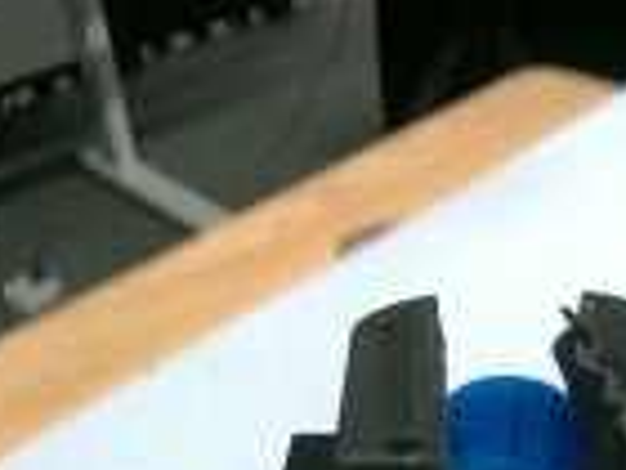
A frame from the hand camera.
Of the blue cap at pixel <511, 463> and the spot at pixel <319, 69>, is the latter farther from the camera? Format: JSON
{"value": true}

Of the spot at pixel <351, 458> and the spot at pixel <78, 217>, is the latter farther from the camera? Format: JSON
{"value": true}

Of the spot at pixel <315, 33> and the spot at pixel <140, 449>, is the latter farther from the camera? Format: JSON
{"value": false}

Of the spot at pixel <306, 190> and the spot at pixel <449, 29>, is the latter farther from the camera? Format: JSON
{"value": true}

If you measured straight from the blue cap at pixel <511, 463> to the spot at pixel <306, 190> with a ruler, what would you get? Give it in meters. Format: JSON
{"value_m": 0.481}

